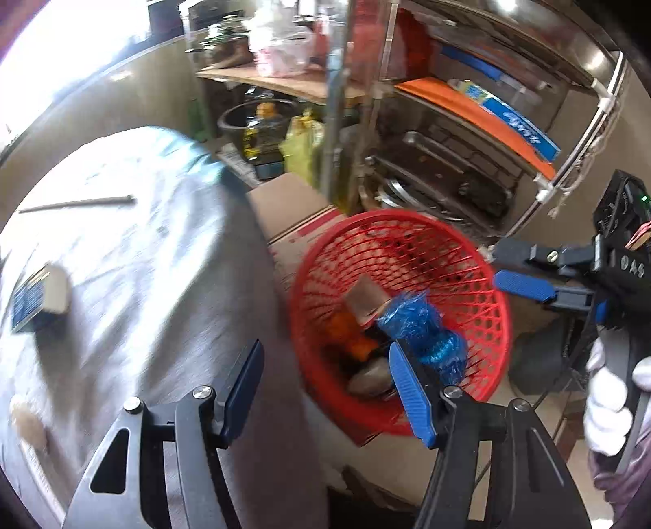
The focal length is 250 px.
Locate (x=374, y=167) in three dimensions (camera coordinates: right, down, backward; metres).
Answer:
(0.100, -0.223, -0.457)

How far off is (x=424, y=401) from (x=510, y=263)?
0.343 ft

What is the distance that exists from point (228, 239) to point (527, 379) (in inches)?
37.40

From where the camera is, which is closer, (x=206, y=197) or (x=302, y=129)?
(x=206, y=197)

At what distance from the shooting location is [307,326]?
21.4 cm

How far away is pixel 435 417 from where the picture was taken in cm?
6.3

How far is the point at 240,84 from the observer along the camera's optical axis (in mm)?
734

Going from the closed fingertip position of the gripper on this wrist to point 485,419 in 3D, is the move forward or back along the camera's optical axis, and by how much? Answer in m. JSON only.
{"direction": "back", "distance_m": 0.070}

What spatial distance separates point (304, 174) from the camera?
1.953 feet

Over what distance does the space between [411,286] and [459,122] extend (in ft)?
0.85

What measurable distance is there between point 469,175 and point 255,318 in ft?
1.71

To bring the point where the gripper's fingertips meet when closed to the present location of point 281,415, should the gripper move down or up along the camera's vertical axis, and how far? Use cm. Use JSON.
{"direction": "down", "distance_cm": 6.5}

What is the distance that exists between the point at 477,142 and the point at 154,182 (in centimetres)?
79.1

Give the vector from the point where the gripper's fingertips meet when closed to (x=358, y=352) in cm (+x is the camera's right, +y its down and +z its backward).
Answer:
(3.8, 4.8, -14.2)

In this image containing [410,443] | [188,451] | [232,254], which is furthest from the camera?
[410,443]

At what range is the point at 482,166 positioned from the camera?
55.0 centimetres

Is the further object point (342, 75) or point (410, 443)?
point (410, 443)

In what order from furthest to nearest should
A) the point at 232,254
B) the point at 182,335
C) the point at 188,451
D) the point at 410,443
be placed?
1. the point at 410,443
2. the point at 232,254
3. the point at 182,335
4. the point at 188,451

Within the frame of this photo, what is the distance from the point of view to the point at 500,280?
6.83 inches

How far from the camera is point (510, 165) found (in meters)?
0.53

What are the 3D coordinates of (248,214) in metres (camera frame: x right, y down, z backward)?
(-0.064, -0.055, -0.198)

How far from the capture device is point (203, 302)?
15.1 centimetres

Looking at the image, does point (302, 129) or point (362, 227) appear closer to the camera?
point (362, 227)

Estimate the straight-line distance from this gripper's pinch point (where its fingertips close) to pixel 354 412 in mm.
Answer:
86

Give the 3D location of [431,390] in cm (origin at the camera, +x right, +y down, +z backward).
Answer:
(3.7, 3.8, -7.5)

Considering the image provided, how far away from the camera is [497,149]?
0.842ft

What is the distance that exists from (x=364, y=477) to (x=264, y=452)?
2.158 feet
